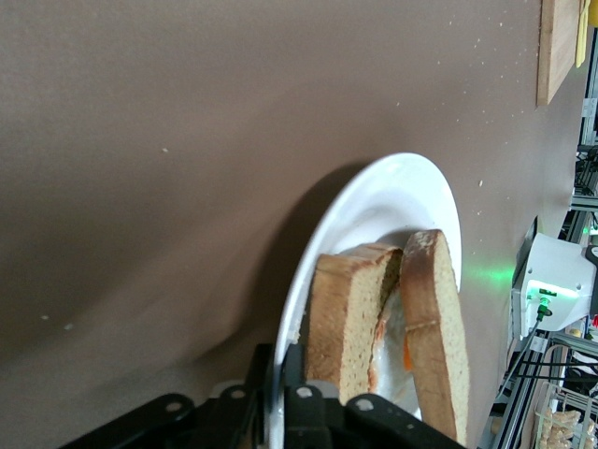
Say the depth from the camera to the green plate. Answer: I can't spot any green plate.
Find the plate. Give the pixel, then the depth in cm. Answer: x=391, y=200, 21.3 centimetres
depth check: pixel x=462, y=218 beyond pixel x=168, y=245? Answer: yes
